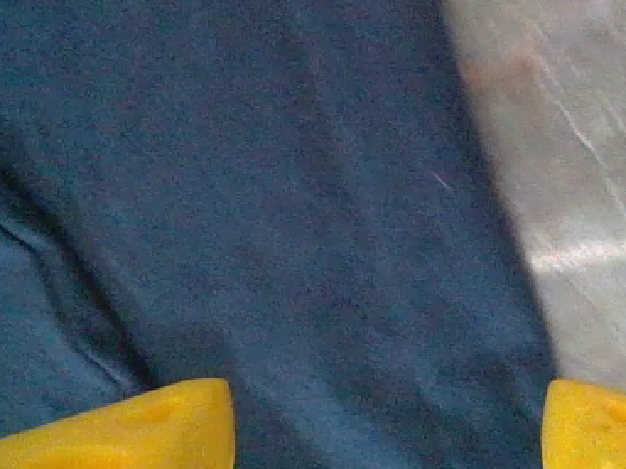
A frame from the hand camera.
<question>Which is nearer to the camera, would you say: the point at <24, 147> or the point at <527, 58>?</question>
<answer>point at <527, 58></answer>
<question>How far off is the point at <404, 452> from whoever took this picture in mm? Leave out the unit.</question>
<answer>168</answer>
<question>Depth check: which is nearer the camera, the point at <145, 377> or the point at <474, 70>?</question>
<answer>point at <474, 70></answer>
